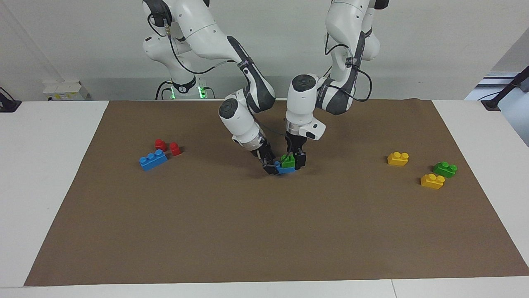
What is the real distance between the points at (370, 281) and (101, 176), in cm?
102.3
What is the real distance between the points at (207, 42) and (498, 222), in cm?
117.4
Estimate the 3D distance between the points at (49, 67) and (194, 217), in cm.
168.4
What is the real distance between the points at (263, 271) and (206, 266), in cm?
18.1
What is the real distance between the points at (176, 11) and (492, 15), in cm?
194.7
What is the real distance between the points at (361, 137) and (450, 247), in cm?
50.0
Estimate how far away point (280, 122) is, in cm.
116.8
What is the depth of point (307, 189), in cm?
96.9
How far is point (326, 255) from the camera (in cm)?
83.2
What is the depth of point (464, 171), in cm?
103.1
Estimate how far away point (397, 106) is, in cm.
122.7
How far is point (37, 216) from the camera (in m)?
0.88
